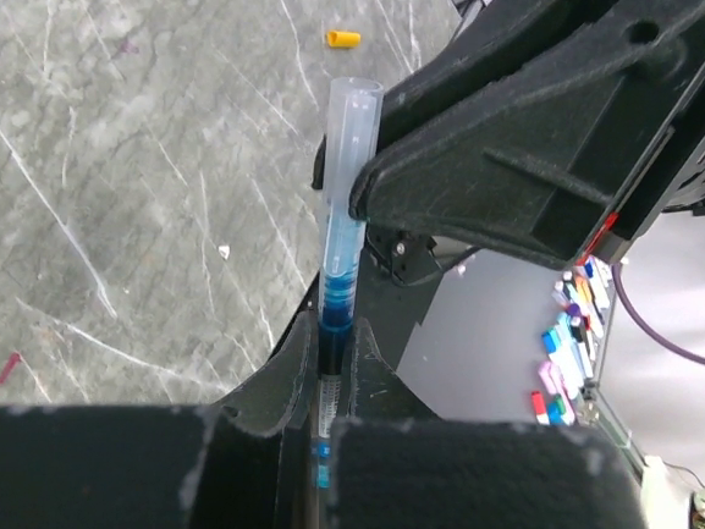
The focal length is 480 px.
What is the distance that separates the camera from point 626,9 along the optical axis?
11.6 cm

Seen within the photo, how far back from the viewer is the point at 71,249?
0.263 metres

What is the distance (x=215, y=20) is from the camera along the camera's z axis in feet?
1.108

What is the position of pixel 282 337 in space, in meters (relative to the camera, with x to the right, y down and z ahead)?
(-0.052, 0.055, 0.360)

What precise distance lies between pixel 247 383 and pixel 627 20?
121mm

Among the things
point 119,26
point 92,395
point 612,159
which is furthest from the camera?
point 119,26

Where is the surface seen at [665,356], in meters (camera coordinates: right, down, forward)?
(0.756, 0.222, 1.133)

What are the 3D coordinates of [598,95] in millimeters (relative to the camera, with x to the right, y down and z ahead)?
(63, -44, 122)

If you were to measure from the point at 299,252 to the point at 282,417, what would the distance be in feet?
0.998

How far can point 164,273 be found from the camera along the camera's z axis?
0.298 meters

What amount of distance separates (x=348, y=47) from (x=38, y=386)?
1.158 ft

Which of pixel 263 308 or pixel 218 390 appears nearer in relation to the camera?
pixel 218 390

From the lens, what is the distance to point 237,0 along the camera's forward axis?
351 millimetres

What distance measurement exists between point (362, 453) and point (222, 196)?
31.8 cm

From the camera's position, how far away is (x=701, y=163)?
175mm

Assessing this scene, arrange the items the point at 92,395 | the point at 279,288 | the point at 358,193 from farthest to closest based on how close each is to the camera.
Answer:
the point at 279,288 > the point at 92,395 > the point at 358,193

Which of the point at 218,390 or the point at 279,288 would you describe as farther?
the point at 279,288

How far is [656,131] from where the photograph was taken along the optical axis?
0.126 meters

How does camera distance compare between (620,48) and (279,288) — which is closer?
(620,48)

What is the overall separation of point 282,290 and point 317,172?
25.6cm

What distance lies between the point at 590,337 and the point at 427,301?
0.389 meters

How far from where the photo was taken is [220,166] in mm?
331

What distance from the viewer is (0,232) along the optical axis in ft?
0.795
